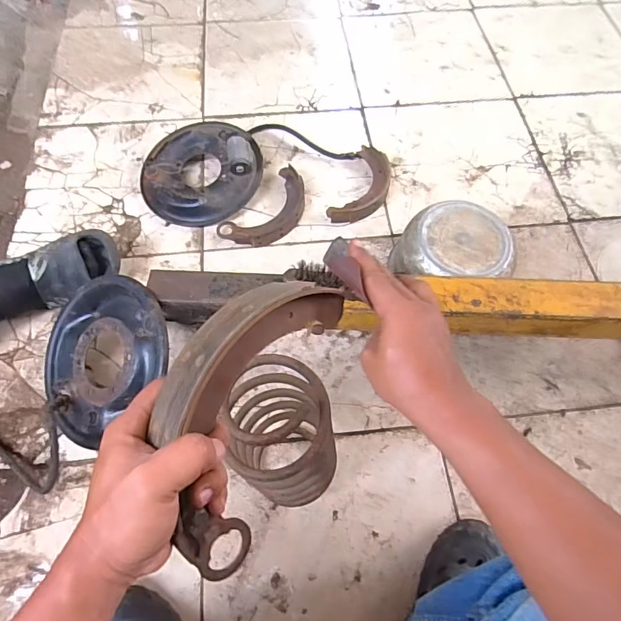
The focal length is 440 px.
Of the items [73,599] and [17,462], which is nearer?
[73,599]

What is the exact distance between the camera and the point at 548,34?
120.9 cm

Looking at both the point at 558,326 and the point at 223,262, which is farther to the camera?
the point at 223,262

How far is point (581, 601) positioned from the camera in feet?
0.818

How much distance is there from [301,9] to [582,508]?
146.9 centimetres

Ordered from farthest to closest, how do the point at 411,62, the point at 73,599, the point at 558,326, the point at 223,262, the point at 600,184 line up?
the point at 411,62 > the point at 600,184 > the point at 223,262 > the point at 558,326 > the point at 73,599

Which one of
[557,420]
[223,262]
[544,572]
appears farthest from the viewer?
[223,262]

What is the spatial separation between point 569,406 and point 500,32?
102.6 centimetres

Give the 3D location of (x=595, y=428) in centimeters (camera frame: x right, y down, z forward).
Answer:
(49.9, 20.7, 77.9)

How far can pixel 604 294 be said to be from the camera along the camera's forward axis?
698 mm

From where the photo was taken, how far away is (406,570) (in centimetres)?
67.2

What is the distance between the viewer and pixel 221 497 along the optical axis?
0.306m

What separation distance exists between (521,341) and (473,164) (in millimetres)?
449

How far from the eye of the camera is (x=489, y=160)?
41.26 inches

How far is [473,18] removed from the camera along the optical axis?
1252 mm

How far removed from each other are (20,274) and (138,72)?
26.77 inches

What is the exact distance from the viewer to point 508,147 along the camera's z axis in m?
1.067

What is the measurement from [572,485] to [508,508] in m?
0.041

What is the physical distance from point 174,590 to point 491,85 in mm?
1295

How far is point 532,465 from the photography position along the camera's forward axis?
0.931 feet

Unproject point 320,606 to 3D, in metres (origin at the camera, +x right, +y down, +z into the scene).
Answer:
(0.014, 0.430, 0.646)

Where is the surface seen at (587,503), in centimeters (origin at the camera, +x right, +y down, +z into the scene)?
(16.8, 11.7, 26.9)

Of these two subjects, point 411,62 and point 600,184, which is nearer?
point 600,184
